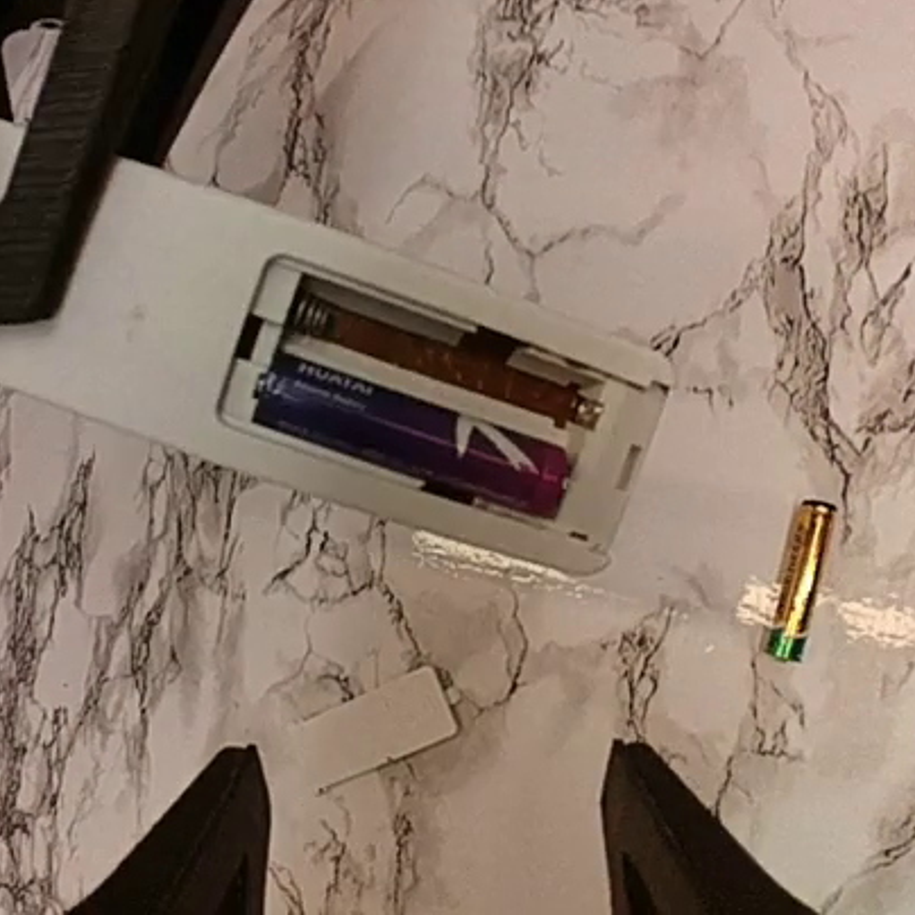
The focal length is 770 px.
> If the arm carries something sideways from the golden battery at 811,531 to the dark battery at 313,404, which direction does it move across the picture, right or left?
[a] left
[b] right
a
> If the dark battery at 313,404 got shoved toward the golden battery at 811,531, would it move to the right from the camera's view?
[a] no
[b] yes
b
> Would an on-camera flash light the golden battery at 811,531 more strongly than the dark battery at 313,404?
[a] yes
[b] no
b
